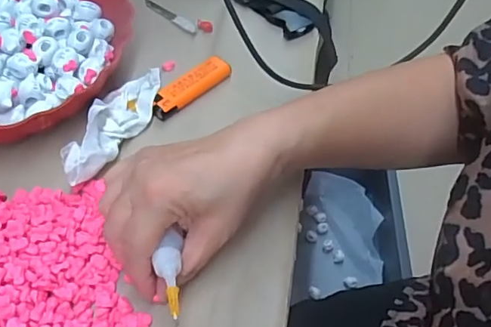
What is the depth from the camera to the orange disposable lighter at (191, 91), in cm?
44.1
